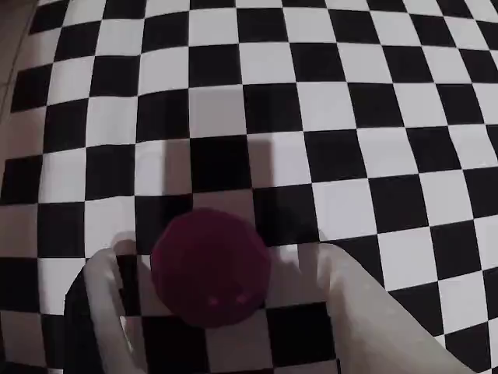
(1) Determine the physical width of the pink ball.
Solution: Just about 33 millimetres.
(2) What's the z-distance of the pink ball from the camera?
Solution: Looks like 107 millimetres.
